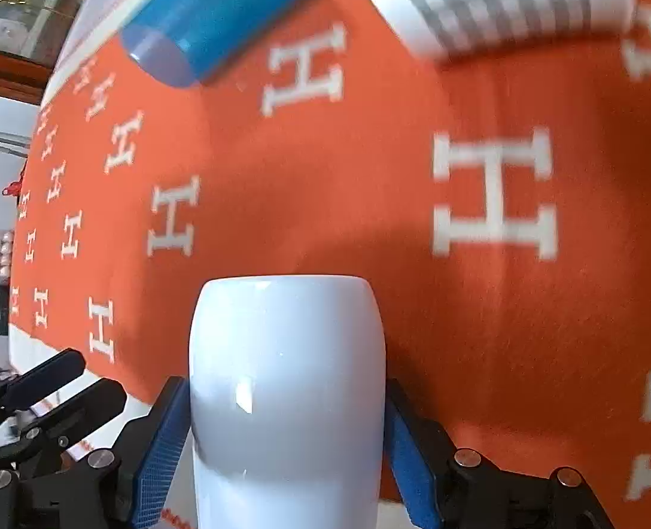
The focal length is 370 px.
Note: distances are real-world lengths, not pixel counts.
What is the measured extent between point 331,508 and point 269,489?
19 mm

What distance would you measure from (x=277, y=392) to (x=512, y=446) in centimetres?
8.7

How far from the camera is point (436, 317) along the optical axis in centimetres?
12.7

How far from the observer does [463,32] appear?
0.100 m

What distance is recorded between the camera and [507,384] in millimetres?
111

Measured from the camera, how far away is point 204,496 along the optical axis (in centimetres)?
9.2

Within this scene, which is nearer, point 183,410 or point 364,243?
point 183,410

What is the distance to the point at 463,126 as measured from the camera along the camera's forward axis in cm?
12.8

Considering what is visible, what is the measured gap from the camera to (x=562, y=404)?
0.099 meters

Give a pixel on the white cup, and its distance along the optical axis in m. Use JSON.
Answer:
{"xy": [288, 425], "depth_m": 0.085}

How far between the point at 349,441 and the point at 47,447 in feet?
0.403

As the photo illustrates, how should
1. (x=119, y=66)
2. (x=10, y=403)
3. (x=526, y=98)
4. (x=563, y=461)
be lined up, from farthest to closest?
(x=119, y=66) > (x=10, y=403) > (x=526, y=98) > (x=563, y=461)

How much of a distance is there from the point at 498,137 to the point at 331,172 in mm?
72

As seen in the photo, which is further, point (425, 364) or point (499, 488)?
point (425, 364)

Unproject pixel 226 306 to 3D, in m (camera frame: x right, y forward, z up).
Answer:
(-0.026, 0.095, -0.011)

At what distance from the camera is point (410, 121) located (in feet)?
0.457

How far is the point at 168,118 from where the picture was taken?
22.6cm

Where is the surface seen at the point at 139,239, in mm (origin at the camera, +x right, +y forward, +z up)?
(-125, 227, 19)
